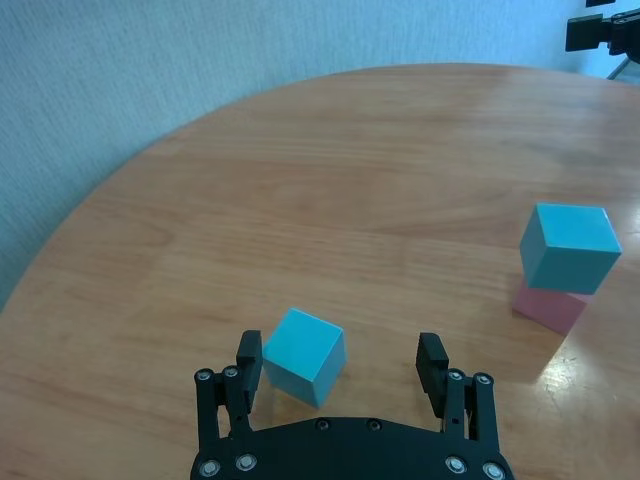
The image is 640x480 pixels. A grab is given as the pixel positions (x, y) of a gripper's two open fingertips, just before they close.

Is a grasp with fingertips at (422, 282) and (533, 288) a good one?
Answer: No

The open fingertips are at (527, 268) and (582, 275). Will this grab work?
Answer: No

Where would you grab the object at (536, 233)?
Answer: [[498, 267], [614, 277]]

